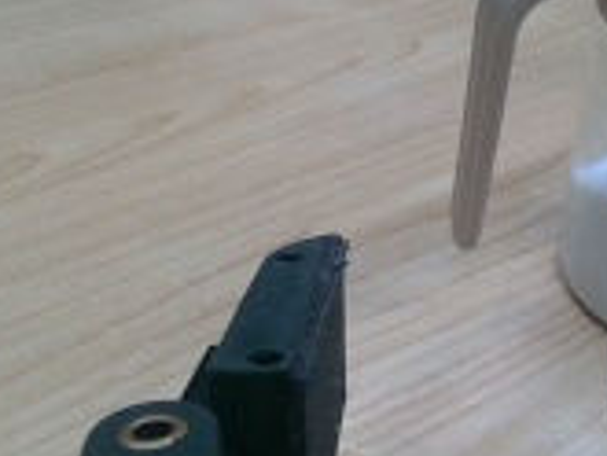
How far off is the spot at pixel [263, 112] from the spot at pixel [583, 406]?
A) 10.8 centimetres
B) 17.2 centimetres
-> B
Tell me if the spot at pixel [296, 222] is farther away than the spot at pixel [178, 42].
A) No
B) Yes
-> A
Along the camera's optical axis, how much farther is the spot at pixel [263, 112] than the spot at pixel [583, 406]?
A) 12.9 centimetres
B) 25.6 centimetres
-> A
Depth of the spot at pixel [167, 23] from the viewer?
A) 38.2 centimetres
B) 66.3 centimetres
-> A
How far is the spot at pixel [171, 93] from where the picture was taken?
A) 68.6 centimetres
B) 32.1 centimetres
C) 146.8 centimetres
-> B
how far the spot at pixel [167, 23] from the spot at pixel [296, 222]
A) 10.2 centimetres
B) 5.9 centimetres
C) 17.8 centimetres
D) 3.4 centimetres
-> C
is the camera less than 20 centimetres away from the spot at pixel [281, 23]
A) Yes
B) No
-> B
Give an estimate of the distance between the spot at pixel [171, 93] and the spot at pixel [178, 42].
A) 1.4 centimetres
B) 9.7 centimetres
C) 5.1 centimetres
D) 2.7 centimetres
-> C
